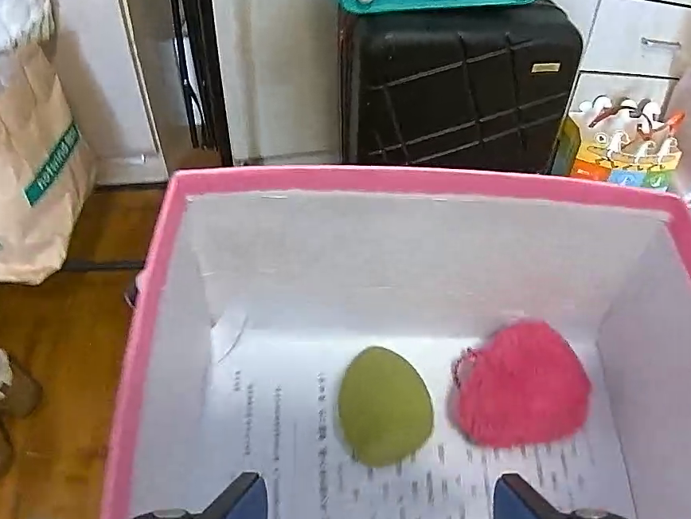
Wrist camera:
In terms of width, is the green egg-shaped soft toy smaller than 5.7 centimetres?
[A] Yes [B] No
Answer: A
quick one: does the pink-rimmed white box @ [149, 303] move right or left to get to the green egg-shaped soft toy?
[A] left [B] right
Answer: B
To get the green egg-shaped soft toy over to the fluffy pink heart, would it have to go right or left in the image?
[A] left [B] right
Answer: B
where is the pink-rimmed white box @ [149, 303] relative to the black suitcase @ [459, 84] in camera left/right, up/down, forward/back terms?
[A] 19.2 centimetres to the right, 36.3 centimetres up, 61.3 centimetres back [B] 19.2 centimetres to the left, 36.3 centimetres down, 61.3 centimetres back [C] 19.2 centimetres to the right, 36.3 centimetres down, 61.3 centimetres back [D] 19.2 centimetres to the left, 36.3 centimetres up, 61.3 centimetres back
Answer: B
The fluffy pink heart doesn't move. Which direction in the frame, up or down, does the pink-rimmed white box @ [149, 303] have to travel to reach it?
[A] down [B] up
Answer: A
The black suitcase @ [459, 84] is fixed in place. Closer to the camera or farther from it: which way does the fluffy pink heart have to go to reach it?
[A] closer [B] farther
Answer: B
If the green egg-shaped soft toy were slid to the pink-rimmed white box @ [149, 303], which way would it move in the image, down or up?
[A] up [B] down
Answer: A
What depth direction, closer to the camera or farther from it, takes the black suitcase @ [459, 84] to the green egg-shaped soft toy?
[A] closer [B] farther
Answer: A
